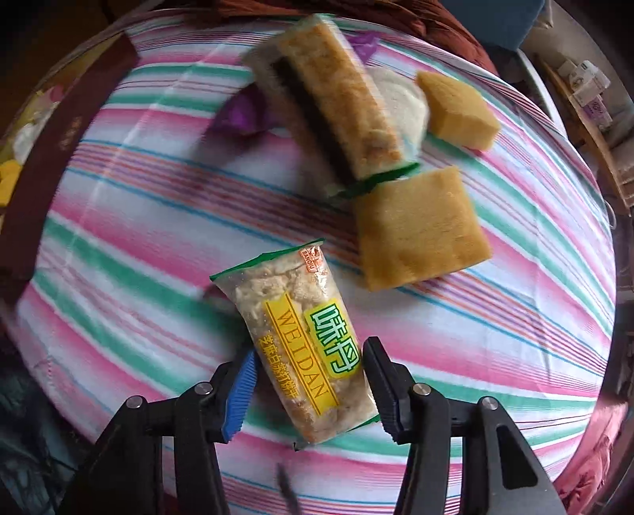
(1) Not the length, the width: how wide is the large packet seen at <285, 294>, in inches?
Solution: Approx. 1.8 in
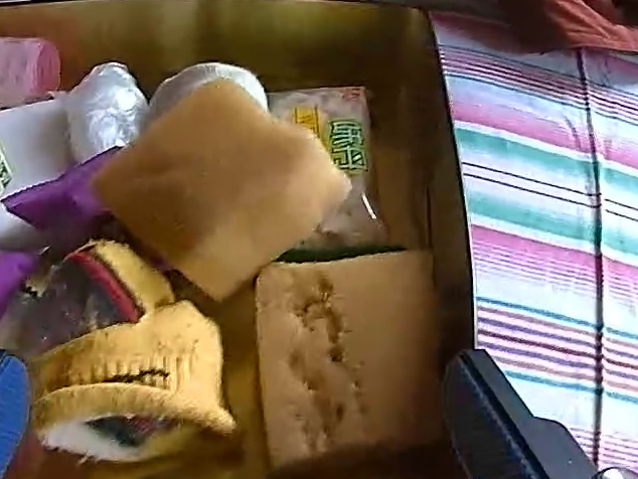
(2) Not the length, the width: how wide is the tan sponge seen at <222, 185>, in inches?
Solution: Approx. 2.3 in
